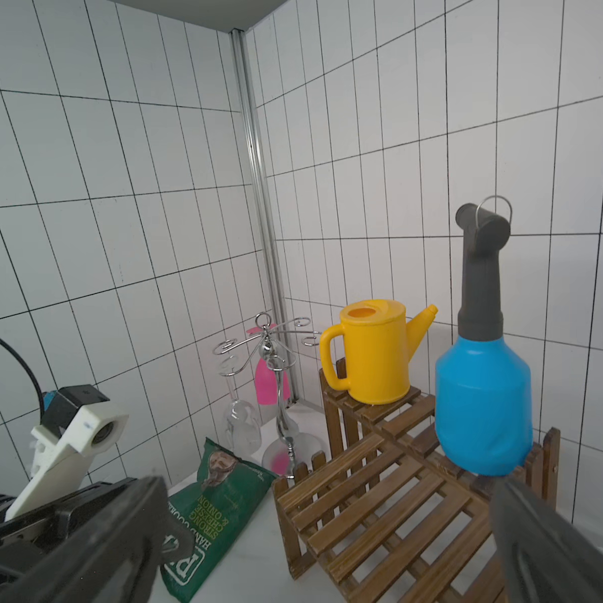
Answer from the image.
Question: remaining gripper advance to the yellow watering can? Roughly is fine.
Answer: 33cm

Question: You're trying to reach the yellow watering can. Move left or right?
Answer: Right

